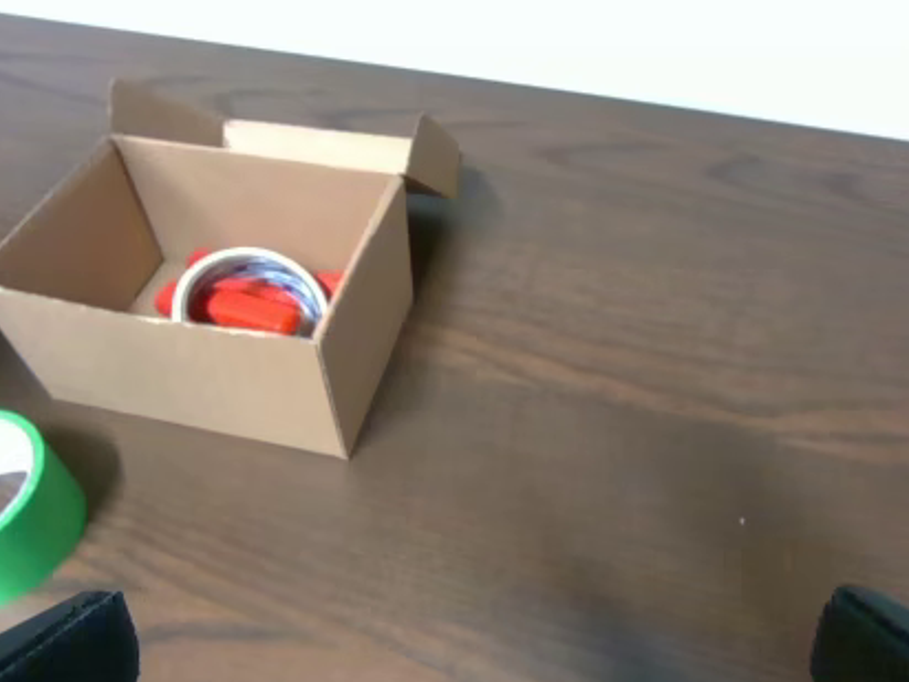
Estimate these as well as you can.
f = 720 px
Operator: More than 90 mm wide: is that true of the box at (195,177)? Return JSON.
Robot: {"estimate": true}
